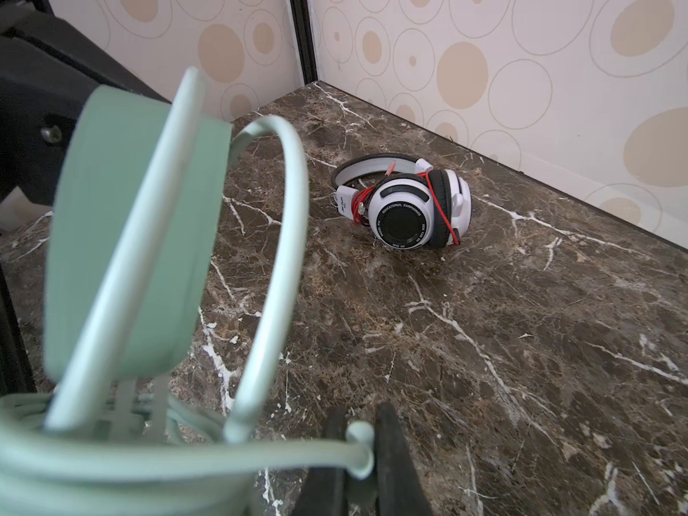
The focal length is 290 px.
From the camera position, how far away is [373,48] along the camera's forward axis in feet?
2.06

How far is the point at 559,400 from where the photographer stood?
29.4cm

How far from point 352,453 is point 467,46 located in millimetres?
611

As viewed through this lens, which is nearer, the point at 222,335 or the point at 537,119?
the point at 222,335

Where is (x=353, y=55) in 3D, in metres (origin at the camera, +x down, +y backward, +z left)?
(-0.450, -0.680, -0.024)

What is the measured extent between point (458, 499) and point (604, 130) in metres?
0.51

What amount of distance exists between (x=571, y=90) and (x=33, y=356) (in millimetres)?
809

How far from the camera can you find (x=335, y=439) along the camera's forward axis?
2.99 inches

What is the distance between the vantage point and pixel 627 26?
33.7 cm

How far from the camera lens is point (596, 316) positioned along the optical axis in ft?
1.12

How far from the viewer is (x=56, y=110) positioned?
0.388 ft

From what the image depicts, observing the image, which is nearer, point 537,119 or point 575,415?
point 575,415

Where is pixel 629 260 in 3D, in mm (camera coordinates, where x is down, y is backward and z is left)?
(3, -381, -402)

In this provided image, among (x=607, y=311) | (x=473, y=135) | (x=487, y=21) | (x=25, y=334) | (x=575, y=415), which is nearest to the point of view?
(x=575, y=415)

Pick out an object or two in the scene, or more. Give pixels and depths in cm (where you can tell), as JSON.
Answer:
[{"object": "pale cord", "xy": [173, 460]}, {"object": "white headphones", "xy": [410, 205], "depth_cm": 35.8}]

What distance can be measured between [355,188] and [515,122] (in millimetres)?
307

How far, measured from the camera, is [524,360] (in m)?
0.32

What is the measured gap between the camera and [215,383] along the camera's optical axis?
0.34m
